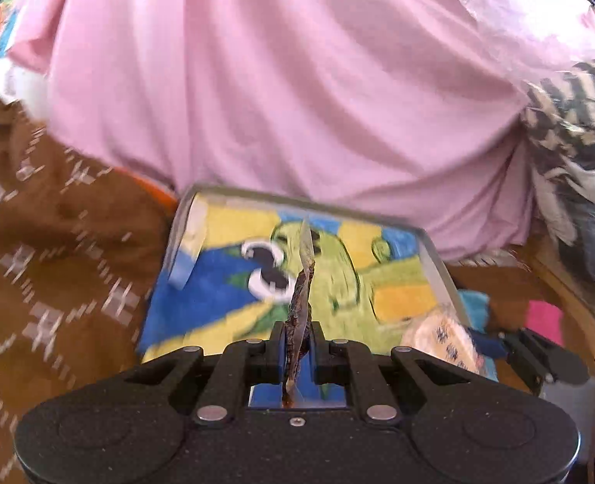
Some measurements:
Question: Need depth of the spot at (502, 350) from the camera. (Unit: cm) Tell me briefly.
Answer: Around 18.2 cm.

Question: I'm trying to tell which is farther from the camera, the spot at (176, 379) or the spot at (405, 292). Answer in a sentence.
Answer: The farther one is the spot at (405, 292).

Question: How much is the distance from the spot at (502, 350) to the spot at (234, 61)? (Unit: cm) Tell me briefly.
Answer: Looks like 40.5 cm.

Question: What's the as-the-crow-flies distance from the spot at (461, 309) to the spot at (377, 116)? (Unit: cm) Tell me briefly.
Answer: Somewhere around 27.8 cm.

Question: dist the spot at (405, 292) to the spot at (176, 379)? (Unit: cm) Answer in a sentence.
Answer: That's roughly 34.0 cm.

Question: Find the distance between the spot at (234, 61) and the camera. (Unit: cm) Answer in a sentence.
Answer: I'd say 29.2 cm.

